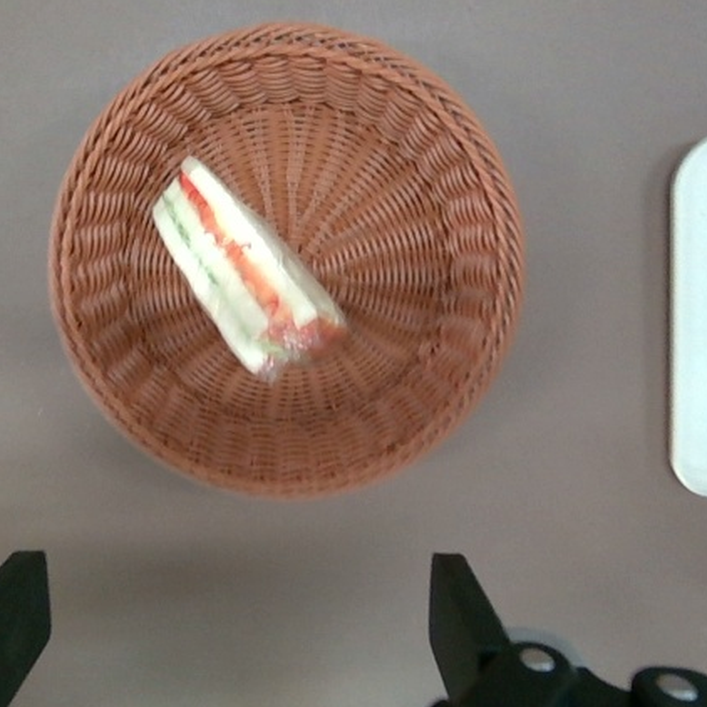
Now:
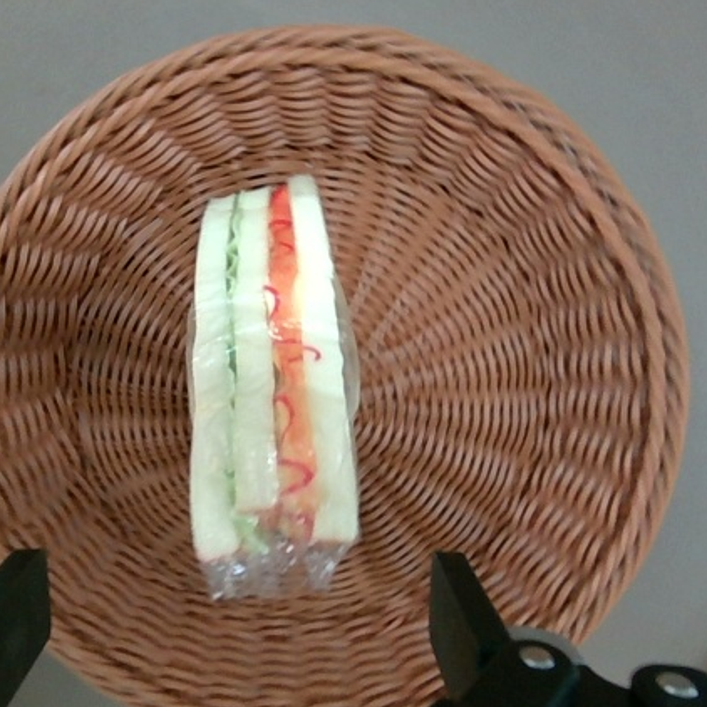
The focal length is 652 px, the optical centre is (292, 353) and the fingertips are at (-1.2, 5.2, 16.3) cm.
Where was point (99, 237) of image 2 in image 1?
[114, 271]
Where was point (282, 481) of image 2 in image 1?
[266, 313]
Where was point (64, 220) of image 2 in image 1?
[90, 275]
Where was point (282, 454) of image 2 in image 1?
[259, 301]
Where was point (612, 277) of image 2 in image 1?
[437, 123]
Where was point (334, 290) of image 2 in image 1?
[239, 208]
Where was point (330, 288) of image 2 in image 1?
[237, 208]
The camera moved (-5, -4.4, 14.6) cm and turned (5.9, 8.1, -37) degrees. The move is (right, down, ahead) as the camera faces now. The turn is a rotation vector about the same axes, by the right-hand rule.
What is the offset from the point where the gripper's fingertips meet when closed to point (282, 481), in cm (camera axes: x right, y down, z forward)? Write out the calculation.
Match in image 1: (266, 313)
Lens distortion: small
Without the rotation = (266, 313) rotated by (-5.9, -8.1, 37) degrees = (188, 339)
Disparity in y = 339 - 481 = -142 px
Pixels from centre = 339 - 353 = -14 px
Depth = (focal length × move down - pixels from centre × move ahead) / disparity = (652 × (-4.4) - (-14) × 14.6) / (-142) = (-2868.8 - (-204.4)) / (-142) = -2664.4 / (-142) = 18.8 cm
Right of the camera = (x - centre x) × depth / focal length = (282 - 292) × 18.8 / 652 = -0.3 cm
Down from the camera = (y - centre y) × depth / focal length = (481 - 353) × 18.8 / 652 = 3.7 cm
From the fingertips = (right, down, depth) - fingertips = (-0.3, 3.7, 18.8) - (-1.2, 5.2, 16.3) = (0.9, -1.5, 2.5) cm
Is that point where the fingertips would close? no
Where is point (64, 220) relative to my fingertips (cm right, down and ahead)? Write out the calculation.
Match in image 1: (90, 275)
Lens distortion: small, but the point shifts too little to triangulate reliably
Depth by eye ≈ 25.5 cm
Right of the camera = (x - centre x) × depth / focal length = (64 - 292) × 25.5 / 652 = -8.9 cm
Down from the camera = (y - centre y) × depth / focal length = (220 - 353) × 25.5 / 652 = -5.2 cm
From the fingertips = (right, down, depth) - fingertips = (-8.9, -5.2, 25.5) - (-1.2, 5.2, 16.3) = (-7.7, -10.4, 9.2) cm
Is that point where the fingertips would close? no
